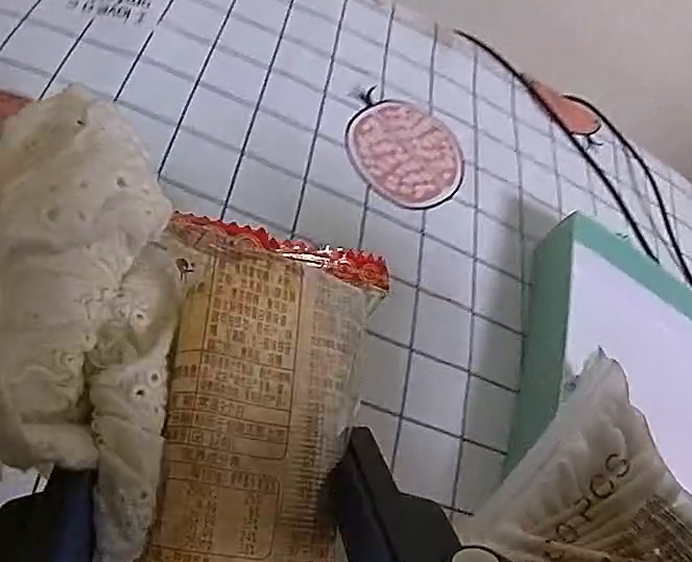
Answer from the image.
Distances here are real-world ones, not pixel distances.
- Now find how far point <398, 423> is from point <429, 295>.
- From point <429, 295> to point <398, 423> it is 0.061 m.
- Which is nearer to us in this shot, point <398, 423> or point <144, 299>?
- Weighing point <398, 423> against point <144, 299> for camera distance, the nearer is point <144, 299>.
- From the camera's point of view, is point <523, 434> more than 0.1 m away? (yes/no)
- Yes.
